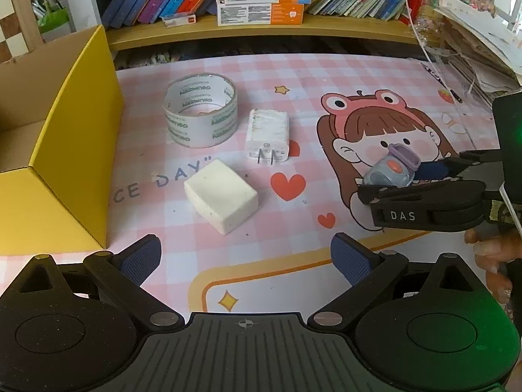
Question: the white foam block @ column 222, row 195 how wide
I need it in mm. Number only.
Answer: 58

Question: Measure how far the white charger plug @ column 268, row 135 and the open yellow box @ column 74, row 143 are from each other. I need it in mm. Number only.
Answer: 176

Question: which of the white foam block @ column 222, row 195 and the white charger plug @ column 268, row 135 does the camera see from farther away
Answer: white charger plug

